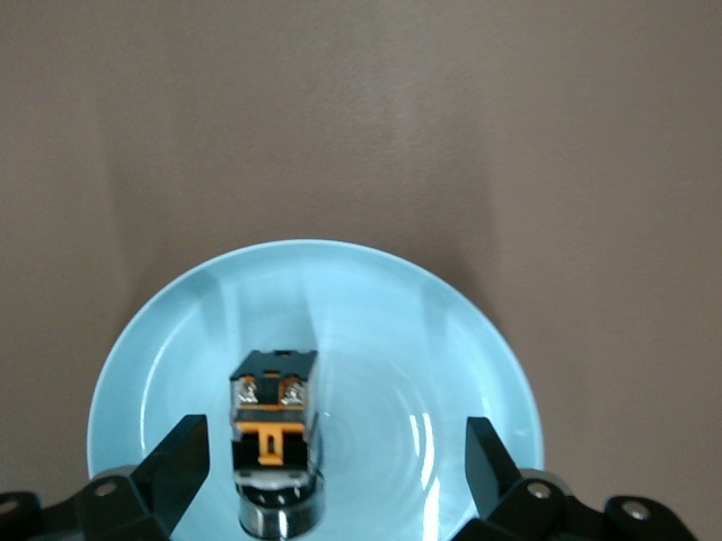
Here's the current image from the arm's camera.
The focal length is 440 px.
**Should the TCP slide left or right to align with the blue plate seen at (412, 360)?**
right

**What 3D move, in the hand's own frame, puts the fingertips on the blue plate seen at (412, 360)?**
3.1 cm right, 2.4 cm up, 2.6 cm forward

